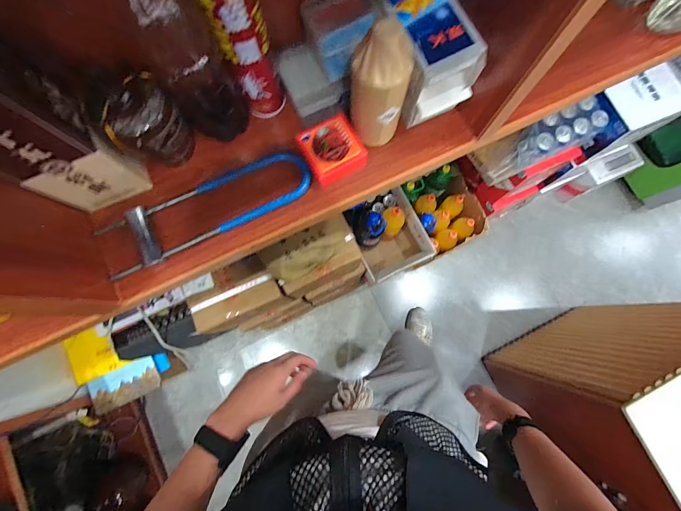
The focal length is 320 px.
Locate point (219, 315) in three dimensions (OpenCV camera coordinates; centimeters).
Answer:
(-30.0, 14.9, 79.7)

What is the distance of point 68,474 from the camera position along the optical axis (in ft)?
4.130

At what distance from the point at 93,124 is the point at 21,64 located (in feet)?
0.288

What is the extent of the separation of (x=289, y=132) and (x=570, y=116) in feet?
2.920

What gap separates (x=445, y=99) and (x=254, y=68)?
11.11 inches

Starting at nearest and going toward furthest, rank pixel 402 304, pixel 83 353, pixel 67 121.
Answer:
pixel 67 121, pixel 83 353, pixel 402 304

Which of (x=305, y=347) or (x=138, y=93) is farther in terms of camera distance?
(x=305, y=347)

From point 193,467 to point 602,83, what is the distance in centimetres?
92.4

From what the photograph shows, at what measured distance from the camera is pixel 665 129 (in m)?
1.277

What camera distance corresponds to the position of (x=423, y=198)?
4.373ft

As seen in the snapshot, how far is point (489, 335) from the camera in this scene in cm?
143.2

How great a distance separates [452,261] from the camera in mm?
1530

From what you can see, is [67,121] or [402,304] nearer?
[67,121]

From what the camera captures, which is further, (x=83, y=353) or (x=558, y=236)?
(x=558, y=236)

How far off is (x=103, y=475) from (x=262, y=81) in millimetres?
1652

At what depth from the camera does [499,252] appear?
5.008 ft

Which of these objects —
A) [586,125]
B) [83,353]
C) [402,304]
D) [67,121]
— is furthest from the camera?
[402,304]

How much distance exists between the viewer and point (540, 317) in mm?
1422

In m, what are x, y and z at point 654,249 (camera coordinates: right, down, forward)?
(1.562, -0.029, 1.522)

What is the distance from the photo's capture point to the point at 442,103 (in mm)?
484

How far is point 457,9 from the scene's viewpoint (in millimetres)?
429

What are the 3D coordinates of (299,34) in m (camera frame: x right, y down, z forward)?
(-0.061, -0.334, 0.482)

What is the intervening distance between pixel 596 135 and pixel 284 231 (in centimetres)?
109.3
